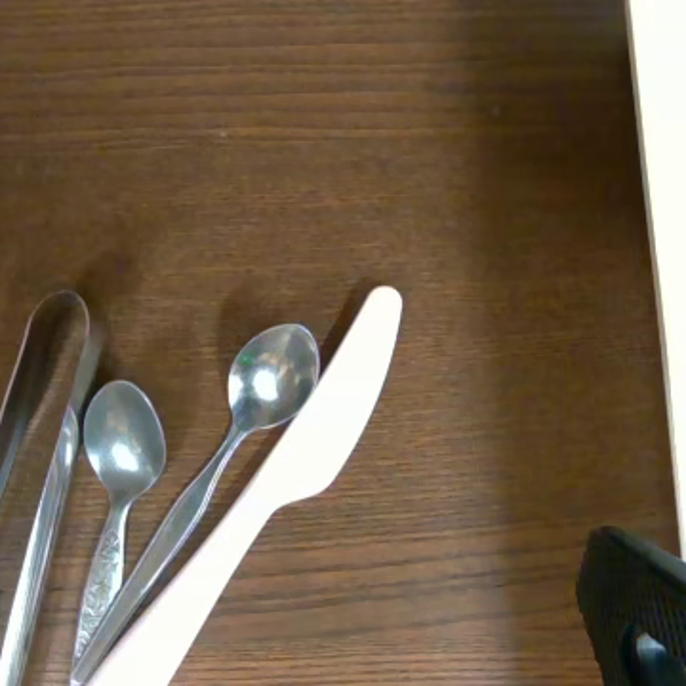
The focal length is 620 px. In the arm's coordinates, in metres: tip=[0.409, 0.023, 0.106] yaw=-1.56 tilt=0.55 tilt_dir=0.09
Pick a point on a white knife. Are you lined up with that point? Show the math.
White knife: pixel (303, 464)
Where the gripper would land: (303, 477)
Gap right in the image ≈ 0.000 m
Gap up in the image ≈ 0.005 m
Image right, in the arm's axes = (cos(yaw), sin(yaw)) = (cos(-1.56), sin(-1.56)) = (0.011, -1.000)
Image up, in the arm's axes = (-sin(yaw), cos(yaw)) = (1.000, 0.011)
Move = gap right × image right + gap up × image up = 0.000 × (0.011, -1.000) + 0.005 × (1.000, 0.011) = (0.005, 0.000) m
New position = tip + move = (0.409, 0.023) + (0.005, 0.000) = (0.414, 0.023) m
Length of the move = √(0.005² + 0.000²) = 0.005 m
Lined up (within 0.02 m)? 0.005 < 0.02, so yes
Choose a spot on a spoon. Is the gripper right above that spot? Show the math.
Spoon: pixel (275, 370)
Where the gripper would land: (303, 477)
Gap right in the image ≈ -0.009 m
Gap up in the image ≈ 0.035 m
Image right, in the arm's axes = (cos(yaw), sin(yaw)) = (cos(-1.56), sin(-1.56)) = (0.011, -1.000)
Image up, in the arm's axes = (-sin(yaw), cos(yaw)) = (1.000, 0.011)
Move = gap right × image right + gap up × image up = -0.009 × (0.011, -1.000) + 0.035 × (1.000, 0.011) = (0.035, 0.009) m
New position = tip + move = (0.409, 0.023) + (0.035, 0.009) = (0.444, 0.032) m
Length of the move = √(0.035² + 0.009²) = 0.036 m
Lined up (within 0.02 m)? 0.036 ≥ 0.02, so no
